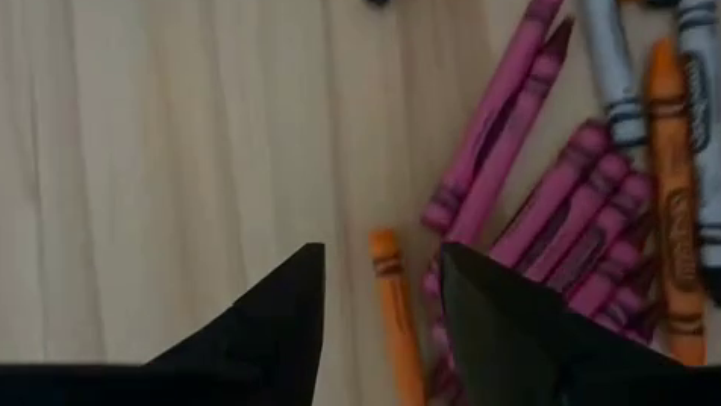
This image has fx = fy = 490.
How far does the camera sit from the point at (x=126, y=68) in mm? 169 mm
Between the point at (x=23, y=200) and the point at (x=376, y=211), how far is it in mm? 132 mm
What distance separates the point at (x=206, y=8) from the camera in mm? 163 mm
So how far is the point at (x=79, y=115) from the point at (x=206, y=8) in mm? 61 mm
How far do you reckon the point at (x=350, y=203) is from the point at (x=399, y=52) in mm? 51 mm
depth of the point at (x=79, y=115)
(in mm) 172 mm
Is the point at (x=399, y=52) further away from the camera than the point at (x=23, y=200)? No
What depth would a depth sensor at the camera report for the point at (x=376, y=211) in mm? 157 mm
